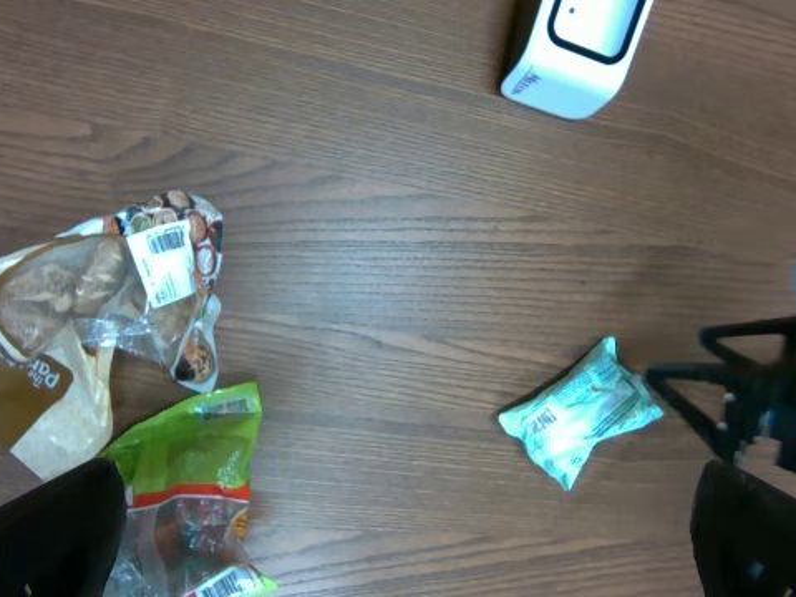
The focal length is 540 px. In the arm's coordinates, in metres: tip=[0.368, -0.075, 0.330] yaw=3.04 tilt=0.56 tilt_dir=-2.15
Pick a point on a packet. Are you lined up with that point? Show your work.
Packet: at (599, 405)
Spot straight below the gripper: (277, 357)
Gap right in the picture: about 0.275 m
Gap up in the picture: about -0.043 m
Picture right, in the arm's axes = (cos(yaw), sin(yaw)) = (cos(3.04), sin(3.04)) = (-0.995, 0.101)
Picture up, in the arm's axes = (-sin(yaw), cos(yaw)) = (-0.101, -0.995)
Move = gap right * picture right + gap up * picture up = 0.275 * (-0.995, 0.101) + (-0.043) * (-0.101, -0.995) = (-0.269, 0.071) m
Goal = tip + move = (0.368, -0.075) + (-0.269, 0.071) = (0.099, -0.004) m
Length of the move = sqrt((-0.269)^2 + 0.071^2) = 0.278 m
Lined up (within 0.02 m)? 0.278 >= 0.02, so no
